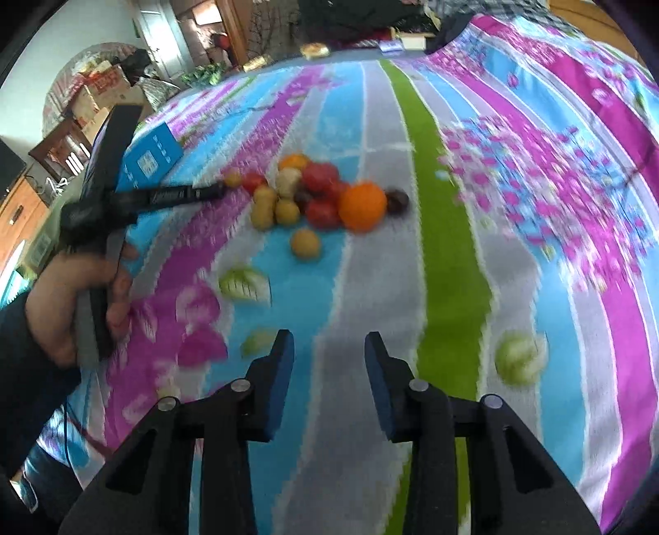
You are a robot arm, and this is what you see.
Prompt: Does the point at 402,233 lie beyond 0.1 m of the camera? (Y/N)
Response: Y

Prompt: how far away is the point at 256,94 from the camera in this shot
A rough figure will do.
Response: Estimated at 51 cm.

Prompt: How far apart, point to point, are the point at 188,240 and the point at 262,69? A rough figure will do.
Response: Close to 93 cm.

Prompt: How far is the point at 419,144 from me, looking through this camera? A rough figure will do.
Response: Roughly 26 cm from the viewpoint.

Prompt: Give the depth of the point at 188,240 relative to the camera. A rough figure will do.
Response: The camera is 24 cm from the point at 188,240.

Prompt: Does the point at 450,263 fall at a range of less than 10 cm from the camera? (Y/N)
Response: N

